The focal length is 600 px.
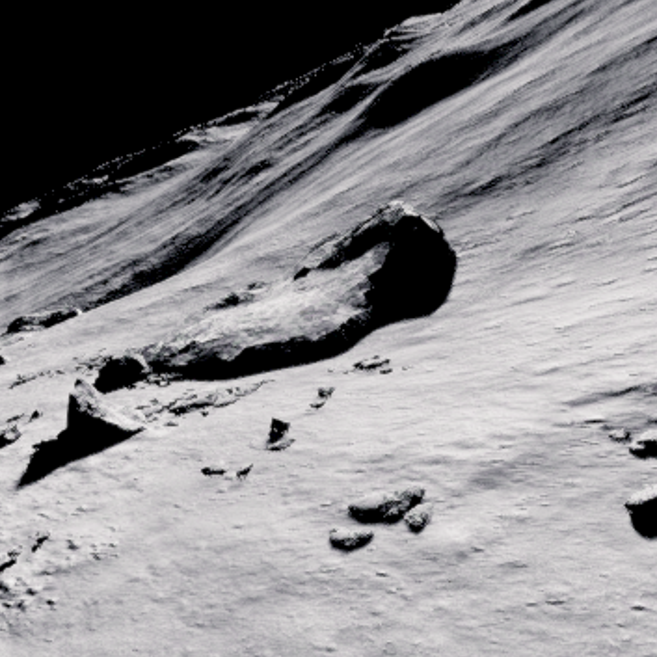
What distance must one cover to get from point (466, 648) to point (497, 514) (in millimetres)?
4171

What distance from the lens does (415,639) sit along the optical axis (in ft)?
39.8

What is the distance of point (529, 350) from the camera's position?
25.2 meters

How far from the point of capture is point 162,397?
33.7 metres

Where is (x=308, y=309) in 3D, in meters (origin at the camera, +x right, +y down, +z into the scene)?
(-1.58, -1.35, 40.74)

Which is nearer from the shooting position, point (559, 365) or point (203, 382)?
point (559, 365)

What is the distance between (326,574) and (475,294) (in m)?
25.6

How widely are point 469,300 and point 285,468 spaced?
65.5 feet

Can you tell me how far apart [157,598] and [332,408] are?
11386 mm

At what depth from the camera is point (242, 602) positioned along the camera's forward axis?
14240 mm

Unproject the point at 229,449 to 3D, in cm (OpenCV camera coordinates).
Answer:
(-387, 456, 2285)

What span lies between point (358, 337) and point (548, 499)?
2173cm

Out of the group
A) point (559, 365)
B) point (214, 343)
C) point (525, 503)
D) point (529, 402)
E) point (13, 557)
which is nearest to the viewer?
point (525, 503)

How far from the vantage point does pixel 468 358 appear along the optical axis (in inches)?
1054

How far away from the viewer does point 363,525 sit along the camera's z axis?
1607 centimetres

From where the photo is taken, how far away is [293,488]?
1877 centimetres

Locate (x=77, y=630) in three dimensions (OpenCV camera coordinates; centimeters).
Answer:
(-617, 729, 1454)

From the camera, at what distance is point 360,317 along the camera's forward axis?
38.2 m

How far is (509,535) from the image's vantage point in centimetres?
1447

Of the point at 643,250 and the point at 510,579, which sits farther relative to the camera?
the point at 643,250

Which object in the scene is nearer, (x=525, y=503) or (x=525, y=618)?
(x=525, y=618)

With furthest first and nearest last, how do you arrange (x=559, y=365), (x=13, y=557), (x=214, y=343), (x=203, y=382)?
1. (x=214, y=343)
2. (x=203, y=382)
3. (x=559, y=365)
4. (x=13, y=557)

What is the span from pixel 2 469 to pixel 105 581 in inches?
457
